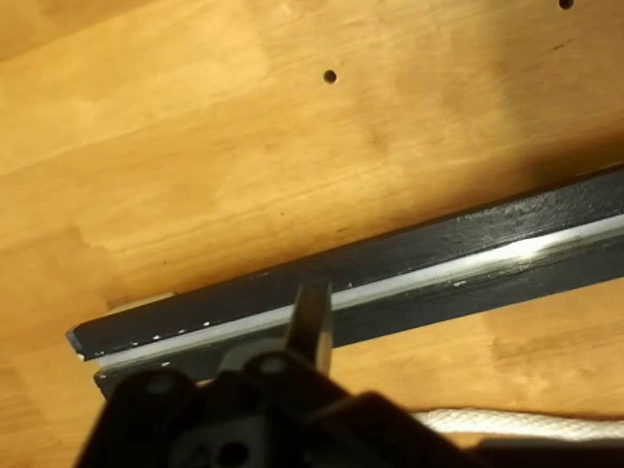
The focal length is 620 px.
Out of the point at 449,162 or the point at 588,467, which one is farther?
the point at 449,162

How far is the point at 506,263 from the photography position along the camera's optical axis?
380 mm

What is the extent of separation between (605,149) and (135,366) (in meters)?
0.375

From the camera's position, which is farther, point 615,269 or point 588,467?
point 615,269

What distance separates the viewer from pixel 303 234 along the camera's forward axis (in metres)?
0.474

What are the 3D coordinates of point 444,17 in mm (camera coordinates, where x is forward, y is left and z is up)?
(393, -86, 140)

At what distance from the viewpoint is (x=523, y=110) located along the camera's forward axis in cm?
39.8

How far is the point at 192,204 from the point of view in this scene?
492mm

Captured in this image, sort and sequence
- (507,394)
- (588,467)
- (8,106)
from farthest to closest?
(8,106) → (507,394) → (588,467)

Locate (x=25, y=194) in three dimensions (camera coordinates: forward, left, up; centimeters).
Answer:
(53.2, 22.8, 3.2)

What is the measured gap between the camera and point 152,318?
1.532ft

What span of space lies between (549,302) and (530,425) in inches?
4.01

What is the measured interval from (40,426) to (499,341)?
17.33 inches

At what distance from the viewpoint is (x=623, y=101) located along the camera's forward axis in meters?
0.378

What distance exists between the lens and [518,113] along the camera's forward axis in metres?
0.399

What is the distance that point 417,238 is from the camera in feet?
1.281

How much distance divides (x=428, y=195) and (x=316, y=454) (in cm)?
35.6
